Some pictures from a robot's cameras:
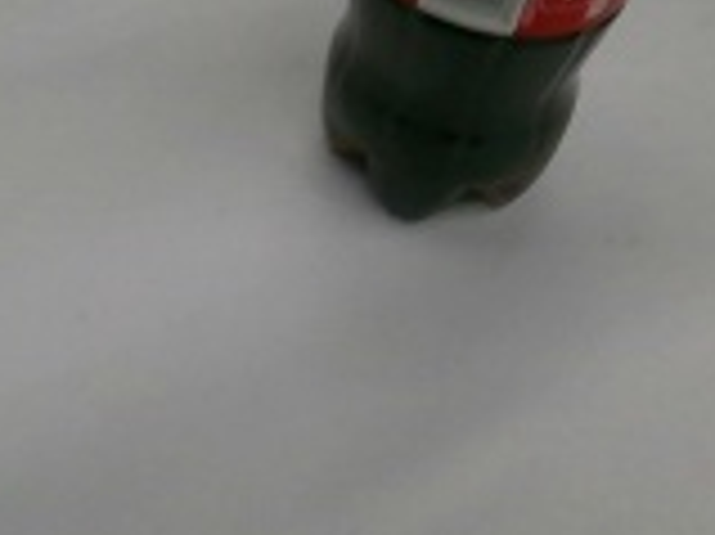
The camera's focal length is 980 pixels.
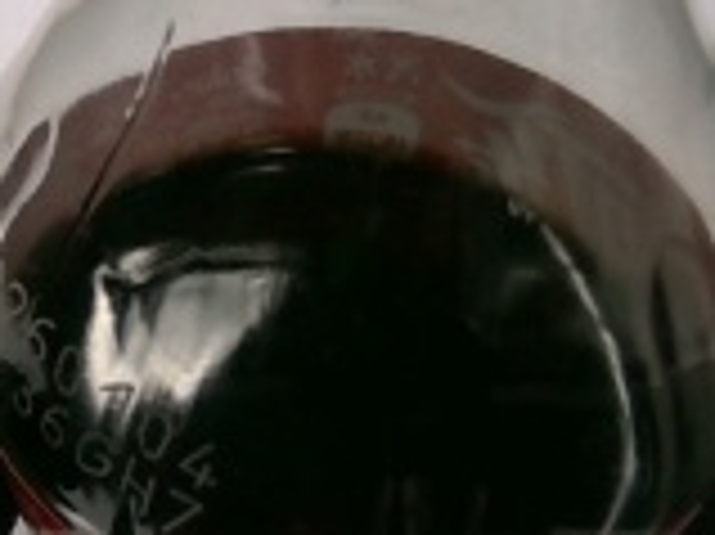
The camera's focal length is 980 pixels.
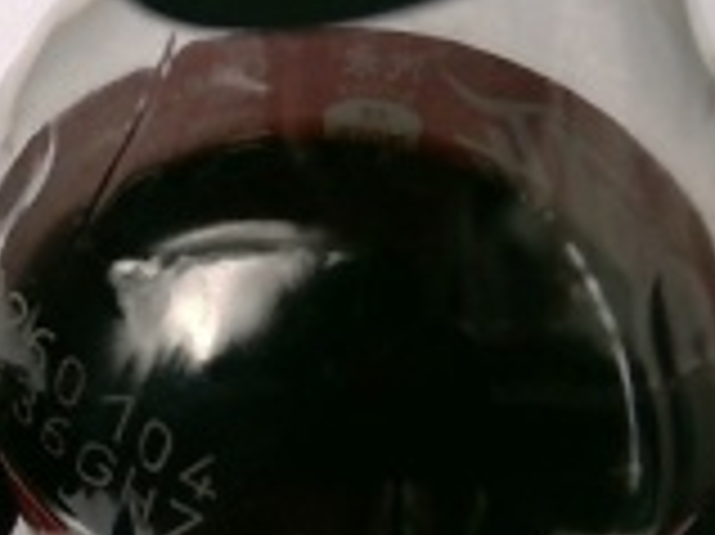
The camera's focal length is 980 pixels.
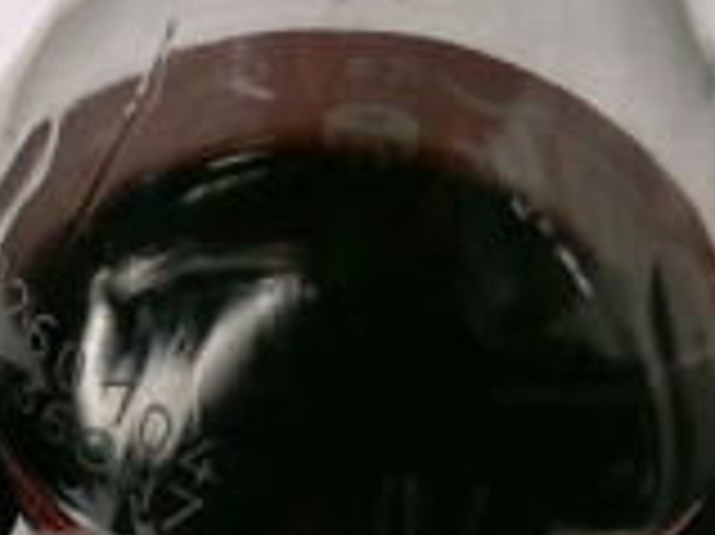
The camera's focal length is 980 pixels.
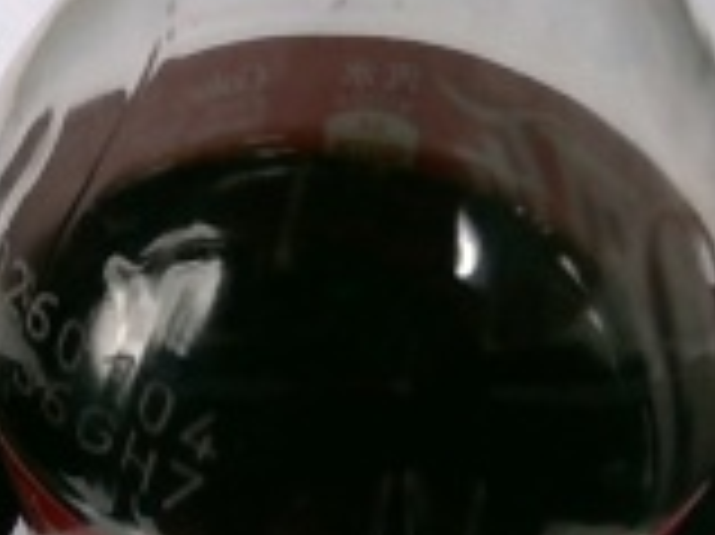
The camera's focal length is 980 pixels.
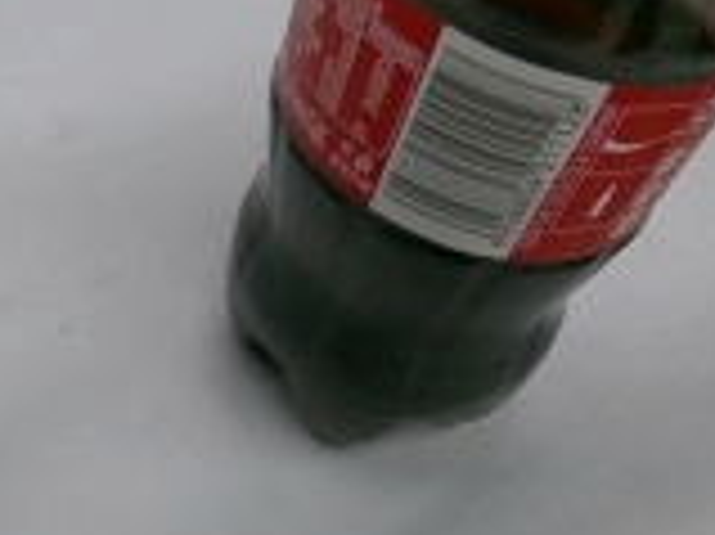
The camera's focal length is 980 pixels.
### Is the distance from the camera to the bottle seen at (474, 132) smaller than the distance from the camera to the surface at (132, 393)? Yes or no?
Yes.

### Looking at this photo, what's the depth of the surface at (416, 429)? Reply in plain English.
I'd estimate 7.7 in.

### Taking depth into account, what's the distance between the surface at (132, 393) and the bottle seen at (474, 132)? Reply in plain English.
Close to 3.6 in.

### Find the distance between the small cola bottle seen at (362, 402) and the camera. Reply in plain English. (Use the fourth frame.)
It's roughly 2.6 in from the lens.

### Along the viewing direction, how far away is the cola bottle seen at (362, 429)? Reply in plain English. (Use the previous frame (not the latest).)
It's roughly 2.6 in from the lens.

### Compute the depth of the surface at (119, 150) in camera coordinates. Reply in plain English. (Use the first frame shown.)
About 10.1 in from the camera.

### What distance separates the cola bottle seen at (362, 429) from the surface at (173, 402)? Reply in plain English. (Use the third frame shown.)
I'd say 0.5 in.

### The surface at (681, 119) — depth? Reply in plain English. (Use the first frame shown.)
The depth is 11.7 in.

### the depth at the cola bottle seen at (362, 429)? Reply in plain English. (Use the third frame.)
The depth is 2.5 in.

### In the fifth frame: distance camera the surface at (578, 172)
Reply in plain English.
2.9 in.

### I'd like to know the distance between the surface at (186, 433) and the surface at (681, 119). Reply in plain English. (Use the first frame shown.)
I get 6.9 in.

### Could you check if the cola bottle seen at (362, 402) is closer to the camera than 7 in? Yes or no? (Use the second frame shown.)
Yes.

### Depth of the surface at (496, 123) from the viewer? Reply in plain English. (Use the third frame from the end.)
Around 2.8 in.

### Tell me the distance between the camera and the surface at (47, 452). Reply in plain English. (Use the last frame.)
Approximately 6.7 in.

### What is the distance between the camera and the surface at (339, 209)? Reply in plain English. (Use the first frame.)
Its depth is about 10.1 in.

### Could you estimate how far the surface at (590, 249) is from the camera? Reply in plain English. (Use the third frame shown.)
Close to 2.7 in.

